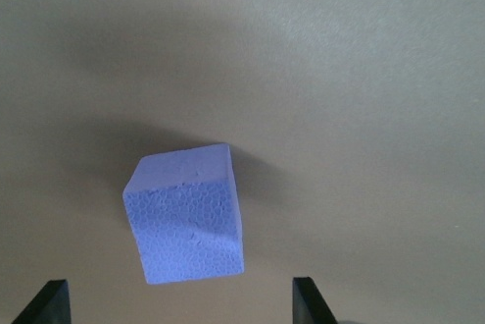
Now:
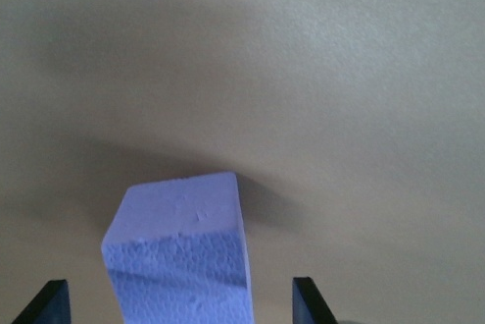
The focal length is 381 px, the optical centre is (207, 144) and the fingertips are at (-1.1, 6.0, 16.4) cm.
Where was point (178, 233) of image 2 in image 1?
[182, 183]
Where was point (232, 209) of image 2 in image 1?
[224, 167]
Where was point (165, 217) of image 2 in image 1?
[171, 174]
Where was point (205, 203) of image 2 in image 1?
[203, 164]
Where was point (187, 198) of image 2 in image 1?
[189, 162]
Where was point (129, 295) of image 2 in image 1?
[144, 233]
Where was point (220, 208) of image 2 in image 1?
[215, 166]
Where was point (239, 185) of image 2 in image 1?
[232, 154]
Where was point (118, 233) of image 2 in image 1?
[135, 184]
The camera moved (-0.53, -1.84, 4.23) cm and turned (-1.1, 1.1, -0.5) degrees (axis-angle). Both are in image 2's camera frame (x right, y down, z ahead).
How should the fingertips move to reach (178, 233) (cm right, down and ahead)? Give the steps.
Match in image 1: (182, 183)
Lens distortion: small
Corrected for the turn = (182, 183) rotated by (1.1, -1.1, 0.5) degrees = (174, 175)
Parallax in y = 175 - 233 = -58 px
Pixels from centre = 175 - 144 = 31 px
Depth = (focal length * move down - pixels from centre * move ahead) / parallax = (381 * (-1.84) - 31 * 4.23) / (-58) = (-701.04 - 131.13) / (-58) = -832.17 / (-58) = 14.3 cm
Right of the camera = (x - centre x) * depth / focal length = (178 - 207) * 14.3 / 381 = -1.1 cm
Down from the camera = (y - centre y) * depth / focal length = (233 - 144) * 14.3 / 381 = 3.3 cm
Offset = (right, down, depth) - fingertips = (-1.1, 3.3, 14.3) - (-1.1, 6.0, 16.4) = (0.0, -2.7, -2.1) cm
Between the fingers? no
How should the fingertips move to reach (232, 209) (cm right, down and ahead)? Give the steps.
Match in image 1: (224, 167)
Lens distortion: small
Corrected for the turn = (224, 167) rotated by (1.1, -1.1, 0.5) degrees = (216, 160)
Parallax in y = 160 - 209 = -49 px
Pixels from centre = 160 - 144 = 16 px
Depth = (focal length * move down - pixels from centre * move ahead) / parallax = (381 * (-1.84) - 16 * 4.23) / (-49) = (-701.04 - 67.68) / (-49) = -768.72 / (-49) = 15.7 cm
Right of the camera = (x - centre x) * depth / focal length = (232 - 207) * 15.7 / 381 = 1.0 cm
Down from the camera = (y - centre y) * depth / focal length = (209 - 144) * 15.7 / 381 = 2.7 cm
Offset = (right, down, depth) - fingertips = (1.0, 2.7, 15.7) - (-1.1, 6.0, 16.4) = (2.1, -3.3, -0.7) cm
Between the fingers? no
